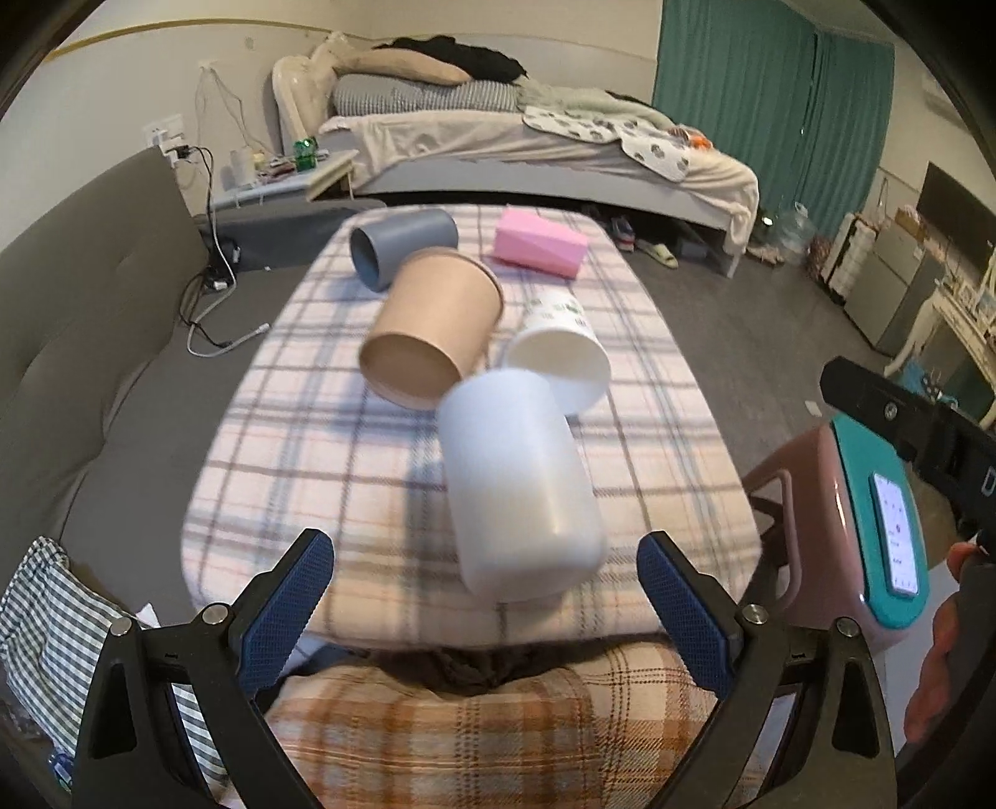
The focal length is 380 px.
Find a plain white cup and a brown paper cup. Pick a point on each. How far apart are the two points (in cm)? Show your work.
Plain white cup: at (523, 486), depth: about 15.7 cm
Brown paper cup: at (436, 327), depth: about 22.0 cm
Offset in the image plane: about 9.4 cm
Depth offset = 22.0 - 15.7 = 6.3 cm
Straight-line distance = sqrt(offset in the image plane^2 + depth offset^2) = sqrt(9.4^2 + 6.3^2) = 11.3 cm
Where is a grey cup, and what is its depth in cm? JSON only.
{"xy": [399, 246], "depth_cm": 33.7}
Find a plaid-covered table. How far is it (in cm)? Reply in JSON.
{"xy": [299, 473], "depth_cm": 22.9}
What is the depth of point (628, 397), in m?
0.282
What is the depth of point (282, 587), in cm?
7.7
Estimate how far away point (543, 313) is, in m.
0.248
